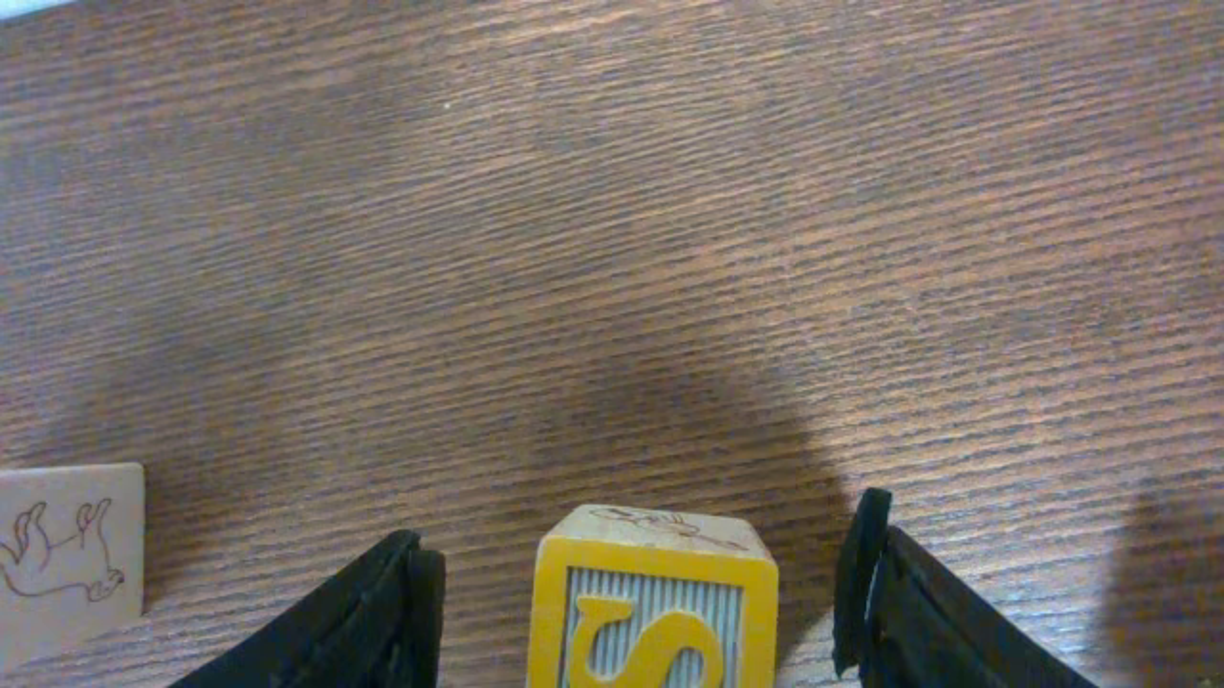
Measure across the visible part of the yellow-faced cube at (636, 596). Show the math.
True size ≈ 3.1 cm
Edges: (534, 596), (777, 596)
Apparent size = 777 − 534 = 243 px
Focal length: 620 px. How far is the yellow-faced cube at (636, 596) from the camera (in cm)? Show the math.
Distance from the camera = focal length × true size ÷ apparent size = 620 × 3.1 ÷ 243 = 7.9 cm
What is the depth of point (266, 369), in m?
0.122
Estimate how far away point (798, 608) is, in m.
0.104
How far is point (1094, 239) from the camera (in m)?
0.106
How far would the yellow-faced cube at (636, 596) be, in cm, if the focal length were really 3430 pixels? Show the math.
Distance from the camera = focal length × true size ÷ apparent size = 3430 × 3.1 ÷ 243 = 43.8 cm
